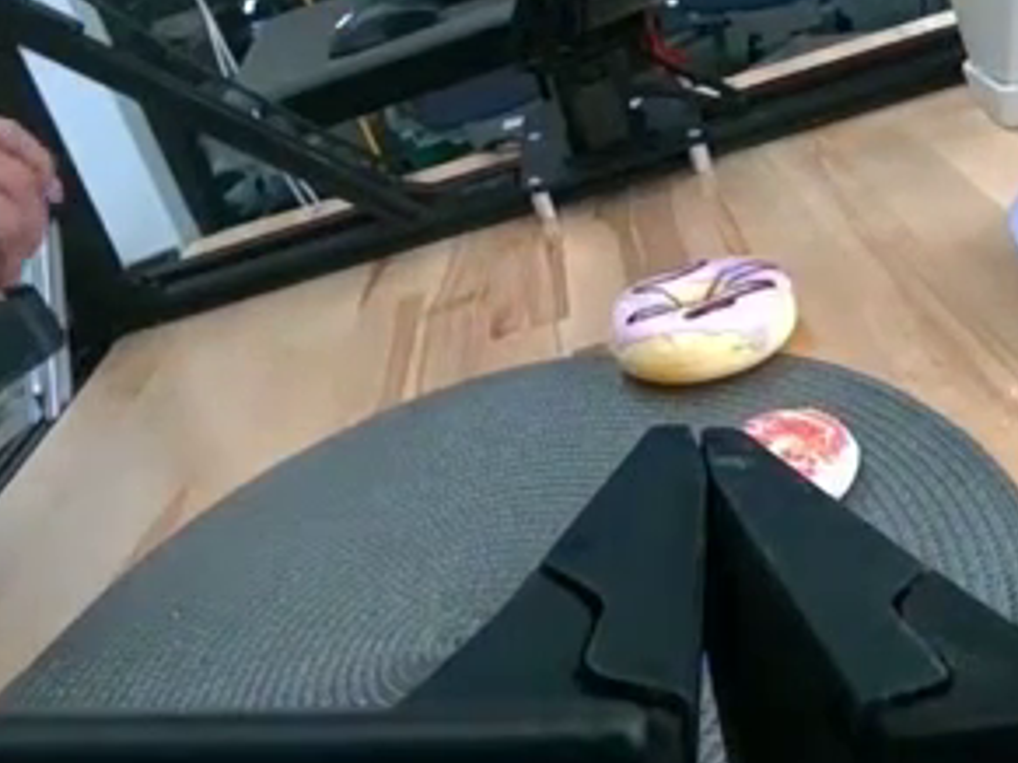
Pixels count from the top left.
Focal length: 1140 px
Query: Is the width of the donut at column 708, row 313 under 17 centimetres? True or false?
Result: True.
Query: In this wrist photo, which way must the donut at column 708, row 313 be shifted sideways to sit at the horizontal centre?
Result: left
